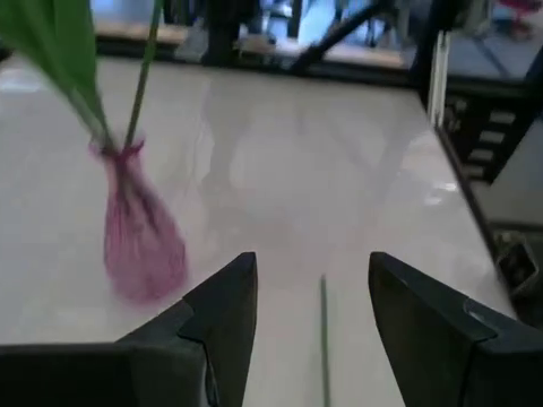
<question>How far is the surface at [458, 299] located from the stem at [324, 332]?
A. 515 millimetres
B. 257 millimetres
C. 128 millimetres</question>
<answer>B</answer>
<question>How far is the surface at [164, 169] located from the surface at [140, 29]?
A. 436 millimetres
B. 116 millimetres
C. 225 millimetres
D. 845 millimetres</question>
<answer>A</answer>
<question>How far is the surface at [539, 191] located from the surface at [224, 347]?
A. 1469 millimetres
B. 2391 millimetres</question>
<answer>B</answer>
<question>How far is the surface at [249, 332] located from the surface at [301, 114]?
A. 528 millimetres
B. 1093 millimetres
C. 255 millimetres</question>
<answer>A</answer>
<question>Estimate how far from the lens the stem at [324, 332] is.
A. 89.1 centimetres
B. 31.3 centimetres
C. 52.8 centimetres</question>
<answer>B</answer>
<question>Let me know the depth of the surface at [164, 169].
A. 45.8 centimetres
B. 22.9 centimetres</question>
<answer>A</answer>
